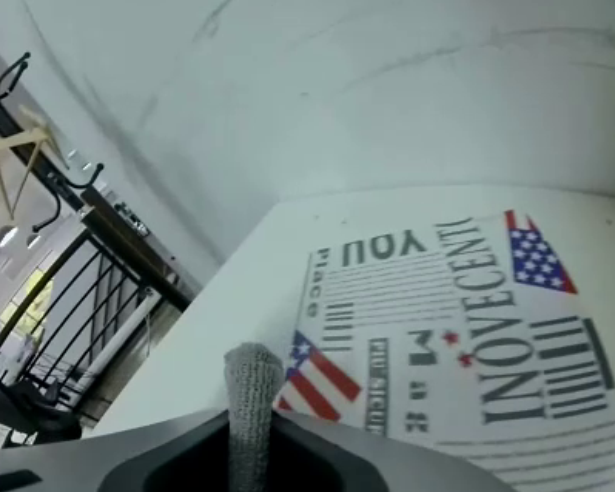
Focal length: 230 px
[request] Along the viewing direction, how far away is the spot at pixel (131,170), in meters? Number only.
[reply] 0.616
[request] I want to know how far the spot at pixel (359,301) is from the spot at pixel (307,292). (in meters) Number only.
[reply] 0.041
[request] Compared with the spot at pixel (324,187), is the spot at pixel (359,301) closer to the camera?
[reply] yes
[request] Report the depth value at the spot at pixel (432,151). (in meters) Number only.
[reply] 0.250
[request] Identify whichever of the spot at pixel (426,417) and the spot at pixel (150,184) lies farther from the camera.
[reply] spot at pixel (150,184)
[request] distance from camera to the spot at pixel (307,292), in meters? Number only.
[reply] 0.171
